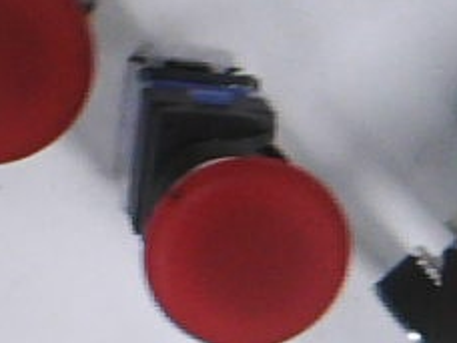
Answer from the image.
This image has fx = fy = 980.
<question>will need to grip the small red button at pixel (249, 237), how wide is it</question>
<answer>approximately 3.7 cm</answer>
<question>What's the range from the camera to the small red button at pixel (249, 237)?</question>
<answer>approximately 17.6 cm</answer>
